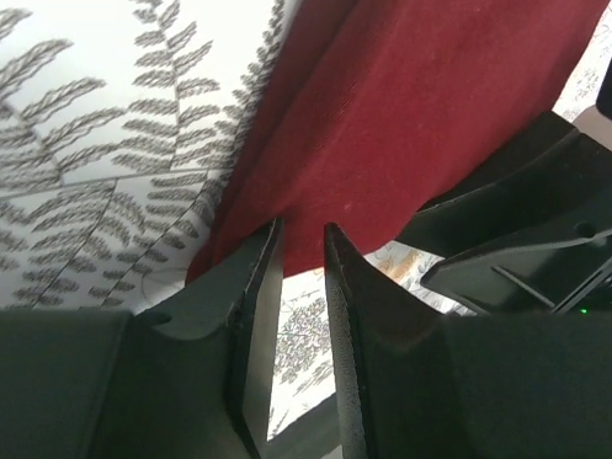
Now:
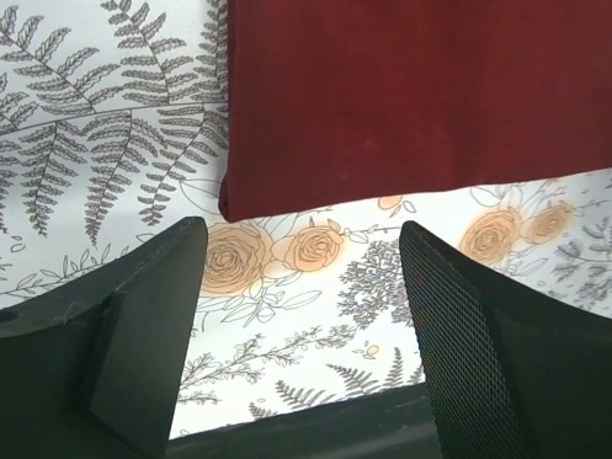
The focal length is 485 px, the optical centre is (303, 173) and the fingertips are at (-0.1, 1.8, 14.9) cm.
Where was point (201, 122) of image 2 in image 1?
[197, 194]
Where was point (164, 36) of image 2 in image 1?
[199, 76]
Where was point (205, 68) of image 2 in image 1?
[227, 123]
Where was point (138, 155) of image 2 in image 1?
[102, 247]
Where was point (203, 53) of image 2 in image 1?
[233, 103]
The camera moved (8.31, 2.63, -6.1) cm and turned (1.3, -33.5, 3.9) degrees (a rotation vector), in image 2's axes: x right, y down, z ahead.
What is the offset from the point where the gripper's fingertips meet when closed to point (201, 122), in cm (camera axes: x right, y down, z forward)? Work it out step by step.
Match in image 1: (197, 194)
Lens distortion: small
Corrected for the turn = (197, 194) rotated by (-1.3, 33.5, -3.9) degrees = (493, 204)
Shift in x = 493 − 201 = 292 px
Pixels from centre = 493 − 303 = 190 px
Depth = (focal length × move right − pixels from centre × move ahead) ÷ shift = (485 × 8.31 − 190 × (-6.1)) ÷ 292 = (4030.35 − (-1159)) ÷ 292 = 5189.35 ÷ 292 = 17.8 cm
Right of the camera = (x − centre x) × depth ÷ focal length = (201 − 303) × 17.8 ÷ 485 = -3.7 cm
Down from the camera = (y − centre y) × depth ÷ focal length = (122 − 173) × 17.8 ÷ 485 = -1.9 cm
Offset = (right, down, depth) − fingertips = (-3.7, -1.9, 17.8) − (-0.1, 1.8, 14.9) = (-3.6, -3.7, 2.9) cm
Between the fingers? no
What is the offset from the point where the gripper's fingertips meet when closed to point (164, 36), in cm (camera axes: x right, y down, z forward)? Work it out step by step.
Match in image 1: (199, 76)
Lens distortion: small
Corrected for the turn = (199, 76) rotated by (-1.3, 33.5, -3.9) degrees = (486, 81)
Shift in x = 486 − 164 = 322 px
Pixels from centre = 486 − 303 = 183 px
Depth = (focal length × move right − pixels from centre × move ahead) ÷ shift = (485 × 8.31 − 183 × (-6.1)) ÷ 322 = (4030.35 − (-1116.3)) ÷ 322 = 5146.65 ÷ 322 = 16.0 cm
Right of the camera = (x − centre x) × depth ÷ focal length = (164 − 303) × 16.0 ÷ 485 = -4.6 cm
Down from the camera = (y − centre y) × depth ÷ focal length = (36 − 173) × 16.0 ÷ 485 = -4.5 cm
Offset = (right, down, depth) − fingertips = (-4.6, -4.5, 16.0) − (-0.1, 1.8, 14.9) = (-4.5, -6.3, 1.1) cm
Between the fingers? no
